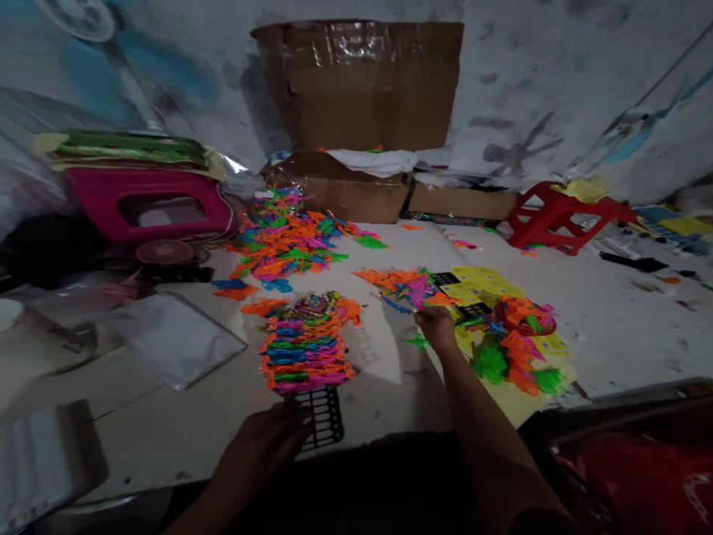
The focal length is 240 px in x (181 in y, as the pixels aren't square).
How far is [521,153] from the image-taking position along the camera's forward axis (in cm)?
107.3

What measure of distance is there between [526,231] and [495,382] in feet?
2.78

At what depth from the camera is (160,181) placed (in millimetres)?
605

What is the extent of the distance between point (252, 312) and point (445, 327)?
417 mm

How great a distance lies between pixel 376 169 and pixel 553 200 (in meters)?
0.69

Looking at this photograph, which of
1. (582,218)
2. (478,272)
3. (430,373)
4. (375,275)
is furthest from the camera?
(582,218)

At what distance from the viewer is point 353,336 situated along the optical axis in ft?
1.69

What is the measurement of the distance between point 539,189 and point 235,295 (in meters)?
1.18

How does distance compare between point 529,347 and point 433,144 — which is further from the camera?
point 433,144

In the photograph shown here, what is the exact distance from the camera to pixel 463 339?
0.52 m

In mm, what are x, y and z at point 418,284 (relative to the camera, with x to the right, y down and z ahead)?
(161, 60, 598)

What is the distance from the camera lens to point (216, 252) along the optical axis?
728 millimetres

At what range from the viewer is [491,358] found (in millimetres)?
467

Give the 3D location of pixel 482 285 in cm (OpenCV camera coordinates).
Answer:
(38.9, 7.6, 69.2)

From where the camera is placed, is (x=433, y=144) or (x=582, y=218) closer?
(x=433, y=144)

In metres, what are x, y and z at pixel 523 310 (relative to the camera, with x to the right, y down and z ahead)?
(0.401, 0.135, 0.528)

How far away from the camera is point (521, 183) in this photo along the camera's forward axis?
94.4 cm

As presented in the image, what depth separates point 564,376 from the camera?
18.15 inches

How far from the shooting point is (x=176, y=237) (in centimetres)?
69.0

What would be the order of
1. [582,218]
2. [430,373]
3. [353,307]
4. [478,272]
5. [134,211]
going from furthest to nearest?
[582,218] > [134,211] > [478,272] > [353,307] > [430,373]

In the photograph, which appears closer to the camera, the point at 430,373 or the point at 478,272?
the point at 430,373

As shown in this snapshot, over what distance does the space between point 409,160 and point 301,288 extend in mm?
611

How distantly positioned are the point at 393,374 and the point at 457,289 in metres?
0.35
